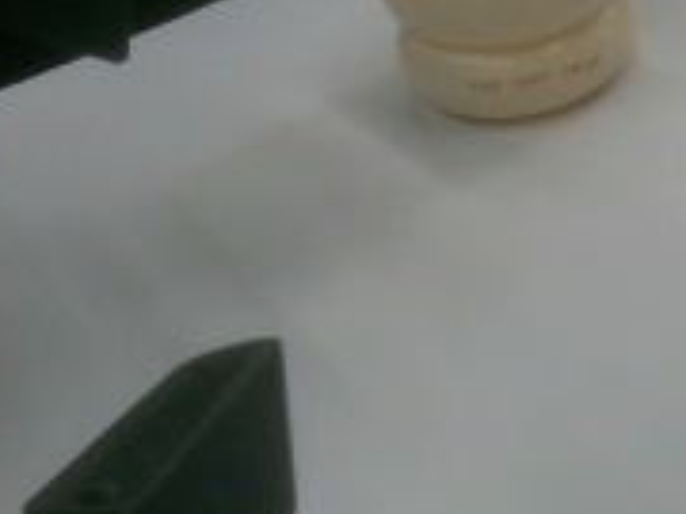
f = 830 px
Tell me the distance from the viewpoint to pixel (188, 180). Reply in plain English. From where the picture was taken, pixel (188, 180) is about 376 millimeters away.
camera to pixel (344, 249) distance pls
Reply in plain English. Pixel (344, 249) has a depth from the camera of 309 millimeters.
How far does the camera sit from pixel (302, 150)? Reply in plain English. Pixel (302, 150) is at a depth of 371 millimeters.
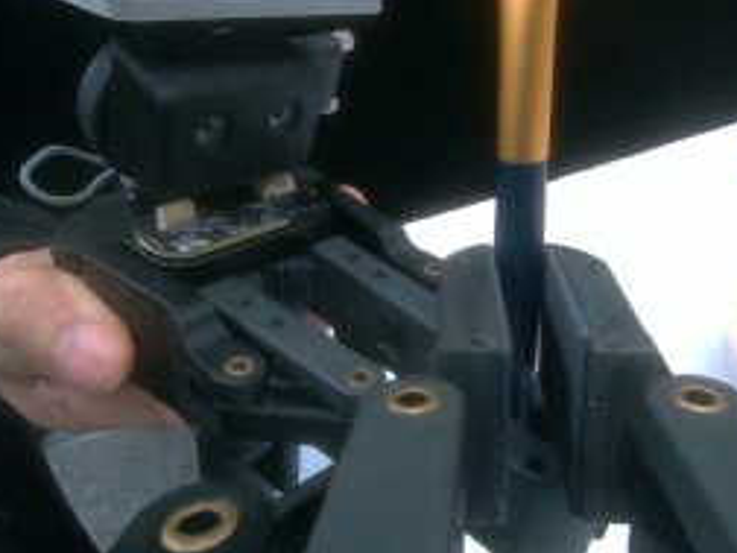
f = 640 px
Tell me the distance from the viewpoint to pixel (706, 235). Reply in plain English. From where the picture was taken, pixel (706, 235) is about 351 millimeters away.
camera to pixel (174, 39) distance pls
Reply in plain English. Pixel (174, 39) has a depth from the camera of 146 millimeters.
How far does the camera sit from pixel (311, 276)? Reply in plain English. Pixel (311, 276) is at a depth of 164 millimeters.
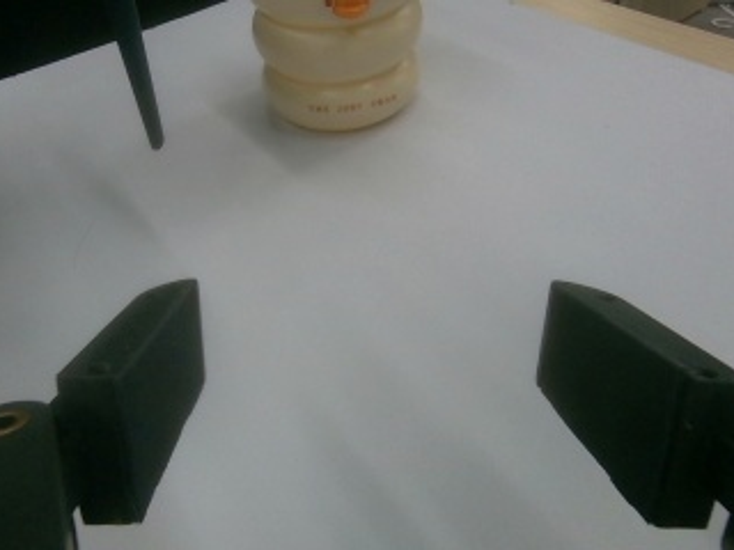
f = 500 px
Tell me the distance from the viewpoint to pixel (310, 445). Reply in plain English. From where the picture was taken, pixel (310, 445) is about 186 millimeters away.
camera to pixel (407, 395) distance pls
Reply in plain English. Pixel (407, 395) has a depth from the camera of 198 millimeters.
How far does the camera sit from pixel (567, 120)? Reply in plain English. Pixel (567, 120) is at a depth of 314 millimeters.
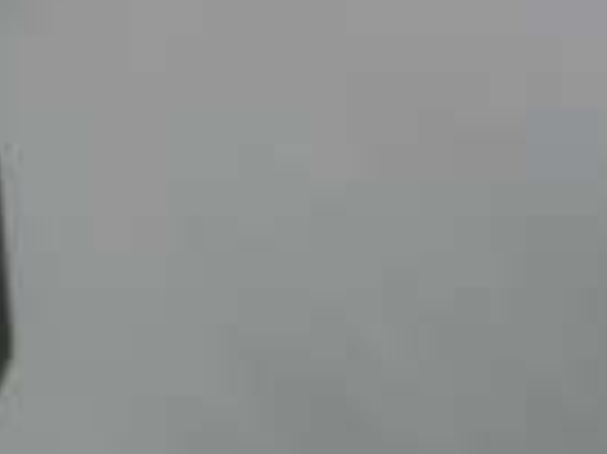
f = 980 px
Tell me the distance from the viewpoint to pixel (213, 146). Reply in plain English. From where the picture was taken, pixel (213, 146) is about 227 millimeters away.
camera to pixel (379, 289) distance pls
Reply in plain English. Pixel (379, 289) has a depth from the camera of 204 millimeters.
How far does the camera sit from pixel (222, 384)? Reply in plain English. Pixel (222, 384) is at a depth of 191 millimeters.
